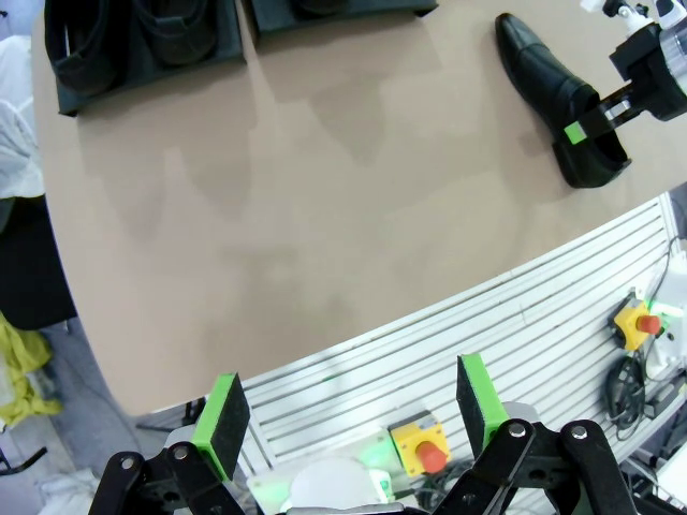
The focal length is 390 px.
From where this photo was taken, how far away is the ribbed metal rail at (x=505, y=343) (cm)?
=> 61.7 cm
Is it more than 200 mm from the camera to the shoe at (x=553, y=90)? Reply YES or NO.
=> YES
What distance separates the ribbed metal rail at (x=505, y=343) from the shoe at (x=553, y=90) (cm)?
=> 41.2 cm
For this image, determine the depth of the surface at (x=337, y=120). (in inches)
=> 16.8 in
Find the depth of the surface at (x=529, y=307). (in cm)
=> 62.4 cm
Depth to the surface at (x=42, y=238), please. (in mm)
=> 792 mm
